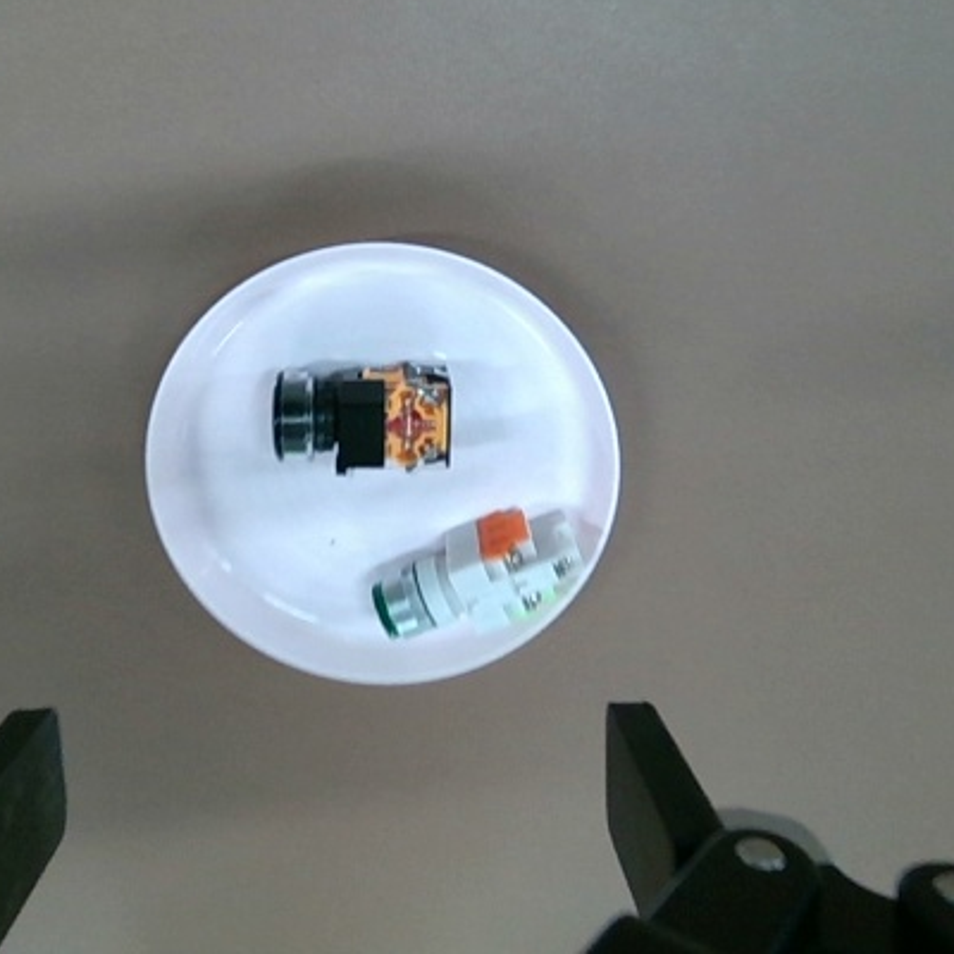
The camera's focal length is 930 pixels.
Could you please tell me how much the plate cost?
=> The photo can't show that.
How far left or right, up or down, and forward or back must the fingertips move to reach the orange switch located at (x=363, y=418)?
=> right by 1 millimeter, up by 26 millimeters, forward by 184 millimeters
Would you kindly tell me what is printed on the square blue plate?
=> The plate is actually round and white, and no print can be seen on it.
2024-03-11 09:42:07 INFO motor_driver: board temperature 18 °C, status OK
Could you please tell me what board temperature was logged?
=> 18 °C
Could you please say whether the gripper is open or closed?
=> It's open.
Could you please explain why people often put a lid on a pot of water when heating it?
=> A lid traps heat and steam, so the water boils sooner and uses less energy.
